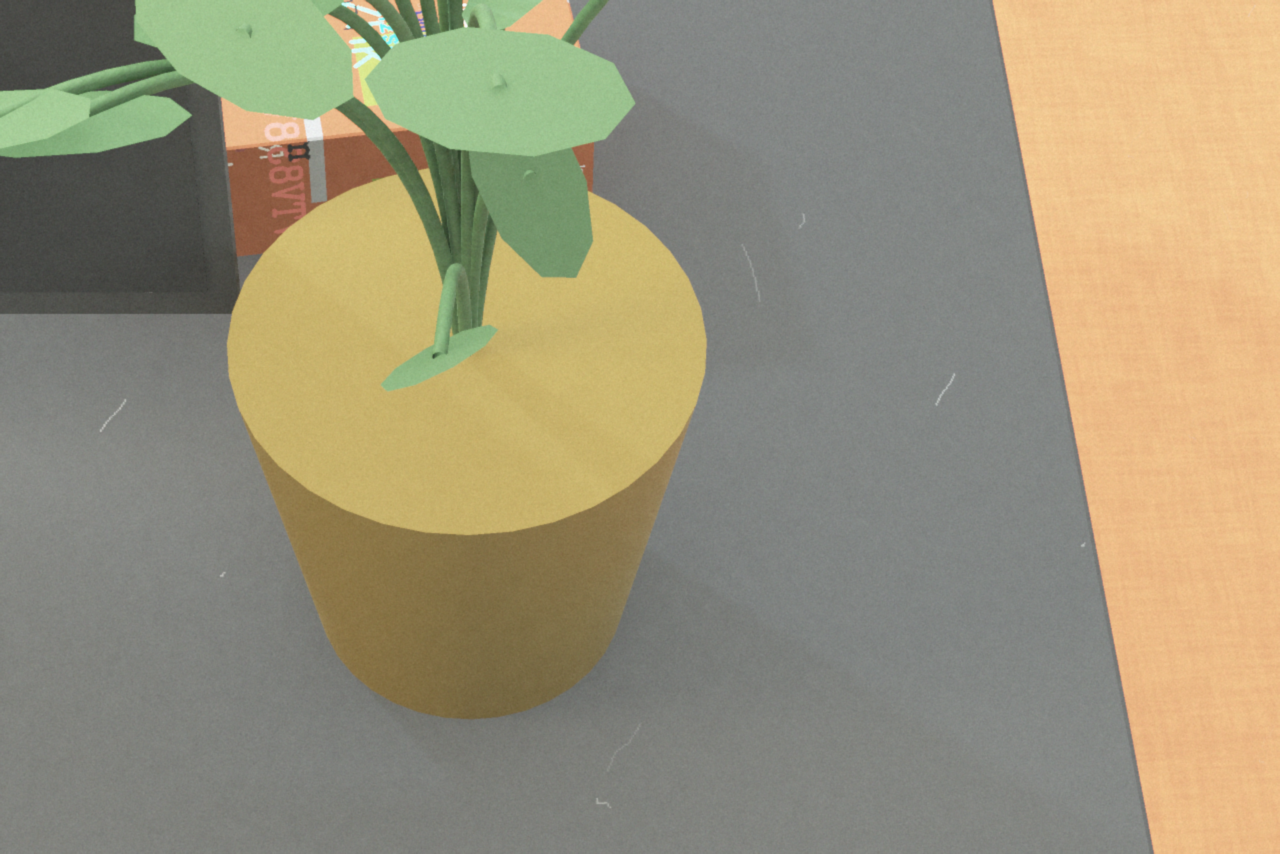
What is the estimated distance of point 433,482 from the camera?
93.0 centimetres

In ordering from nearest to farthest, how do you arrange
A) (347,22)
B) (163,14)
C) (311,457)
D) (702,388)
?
(163,14)
(347,22)
(311,457)
(702,388)

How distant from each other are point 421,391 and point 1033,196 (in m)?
1.132

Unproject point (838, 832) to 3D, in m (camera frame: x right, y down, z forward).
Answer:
(0.062, 0.126, 1.011)

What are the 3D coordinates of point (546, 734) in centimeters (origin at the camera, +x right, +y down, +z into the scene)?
(-3.0, 9.8, 103.0)

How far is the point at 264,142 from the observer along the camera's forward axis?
3.635 feet

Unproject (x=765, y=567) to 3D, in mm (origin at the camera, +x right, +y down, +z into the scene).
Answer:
(42, 46, 1074)

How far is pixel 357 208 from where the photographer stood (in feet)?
3.264

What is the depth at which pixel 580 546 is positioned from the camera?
94.6cm

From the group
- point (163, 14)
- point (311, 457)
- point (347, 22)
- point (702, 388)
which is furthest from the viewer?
point (702, 388)

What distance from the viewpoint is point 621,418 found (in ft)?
3.108

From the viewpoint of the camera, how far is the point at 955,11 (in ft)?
4.064

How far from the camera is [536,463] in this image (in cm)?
93.6

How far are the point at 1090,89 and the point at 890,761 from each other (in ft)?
3.710

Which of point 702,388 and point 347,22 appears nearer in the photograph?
point 347,22

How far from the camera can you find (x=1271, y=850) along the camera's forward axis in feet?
5.716

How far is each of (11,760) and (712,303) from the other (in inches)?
11.64

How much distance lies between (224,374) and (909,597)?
248 millimetres

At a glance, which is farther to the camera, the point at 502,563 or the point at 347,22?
the point at 502,563

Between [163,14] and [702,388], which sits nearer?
[163,14]

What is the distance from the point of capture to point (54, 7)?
35.70 inches

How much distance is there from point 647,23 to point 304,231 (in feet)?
0.915

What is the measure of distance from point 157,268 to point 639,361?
154 millimetres
